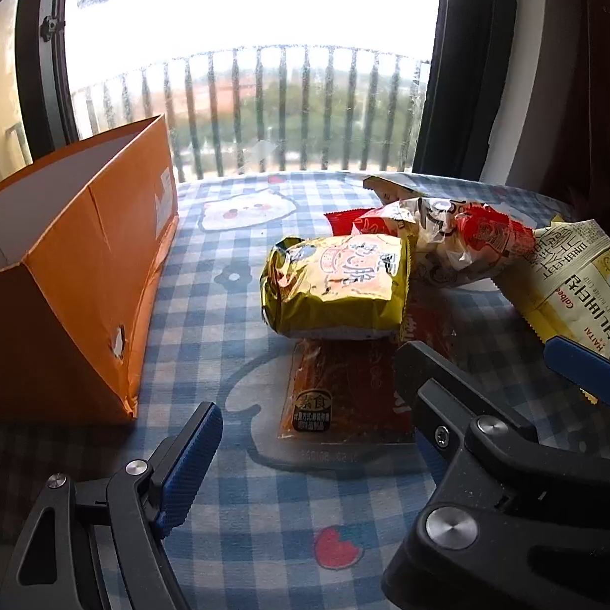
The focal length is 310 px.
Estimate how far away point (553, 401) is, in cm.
16.4
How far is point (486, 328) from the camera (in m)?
0.20
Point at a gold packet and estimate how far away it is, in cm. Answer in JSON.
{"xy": [340, 286], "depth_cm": 15.0}
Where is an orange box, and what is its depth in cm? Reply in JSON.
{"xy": [66, 298], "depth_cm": 8.6}
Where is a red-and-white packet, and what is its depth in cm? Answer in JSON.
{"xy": [464, 238], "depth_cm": 15.1}
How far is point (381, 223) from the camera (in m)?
0.21
